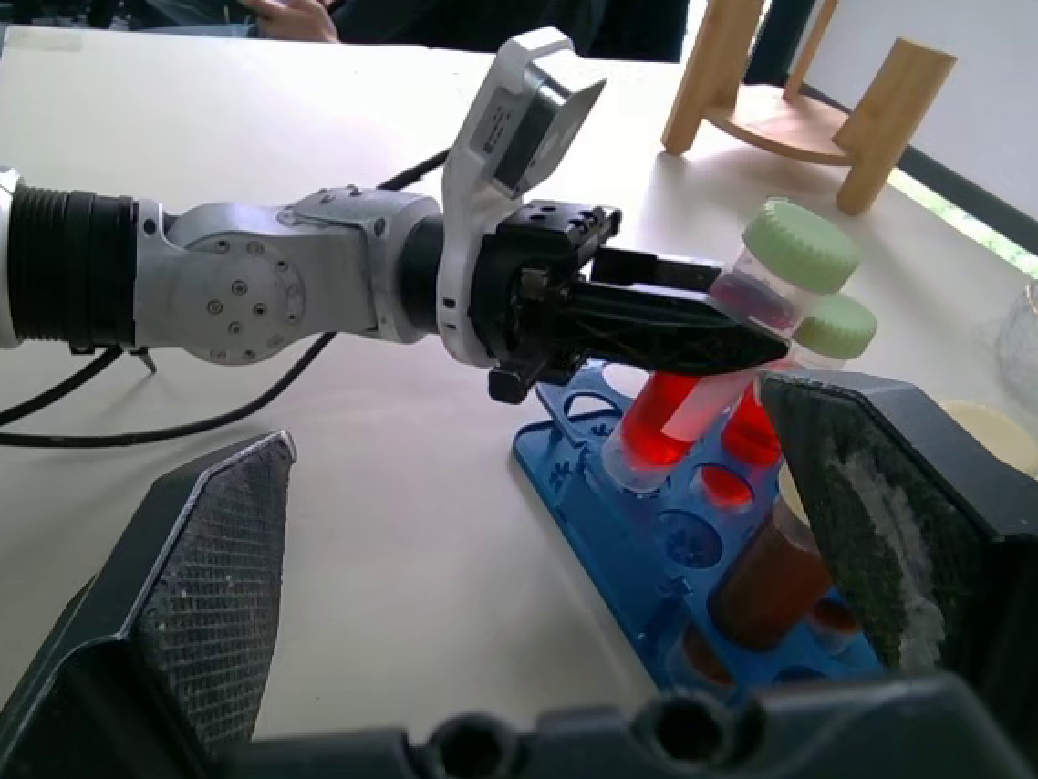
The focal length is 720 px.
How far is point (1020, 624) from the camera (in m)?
0.060
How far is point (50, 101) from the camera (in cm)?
50.6
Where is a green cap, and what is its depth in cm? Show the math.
Location: (805, 249)
Edge pixels: (755, 217), (846, 277)
Size in pixels = sqrt((846 - 755)^2 + (277 - 217)^2) = 109 px
True size: about 3.4 cm
Depth = focal length * true size / size in pixels = 720 * 3.4 / 109 = 22.5 cm
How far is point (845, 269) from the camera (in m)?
0.221
